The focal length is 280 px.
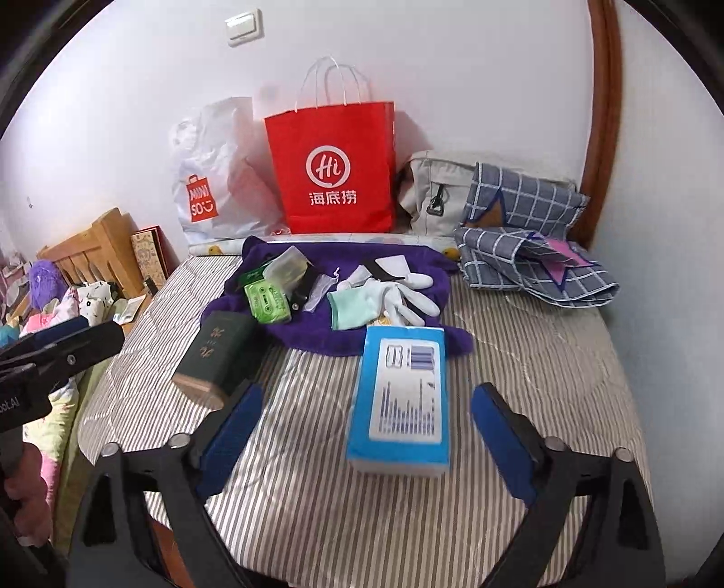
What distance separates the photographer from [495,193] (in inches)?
16.38

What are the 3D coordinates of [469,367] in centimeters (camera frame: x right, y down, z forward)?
(13.1, 7.6, 33.6)

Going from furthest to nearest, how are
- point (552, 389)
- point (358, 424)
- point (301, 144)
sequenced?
1. point (301, 144)
2. point (552, 389)
3. point (358, 424)

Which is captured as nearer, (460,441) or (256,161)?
(460,441)

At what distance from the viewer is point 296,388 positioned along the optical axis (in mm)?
330

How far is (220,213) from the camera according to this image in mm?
494

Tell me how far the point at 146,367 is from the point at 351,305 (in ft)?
1.209

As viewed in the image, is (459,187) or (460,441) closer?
(460,441)

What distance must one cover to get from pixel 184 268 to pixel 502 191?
0.685 meters

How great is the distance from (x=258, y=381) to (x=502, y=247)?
0.368m

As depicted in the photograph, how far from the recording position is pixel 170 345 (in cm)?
38.6

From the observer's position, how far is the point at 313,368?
0.351m

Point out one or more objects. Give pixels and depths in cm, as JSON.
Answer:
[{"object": "blue tissue pack", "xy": [403, 398], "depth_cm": 25.0}]

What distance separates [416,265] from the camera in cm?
44.2

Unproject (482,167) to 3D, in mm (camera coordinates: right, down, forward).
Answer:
(193, -237, 400)

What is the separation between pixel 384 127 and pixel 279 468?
0.523 metres

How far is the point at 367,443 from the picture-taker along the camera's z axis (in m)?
0.220

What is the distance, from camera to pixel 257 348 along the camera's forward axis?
0.344m
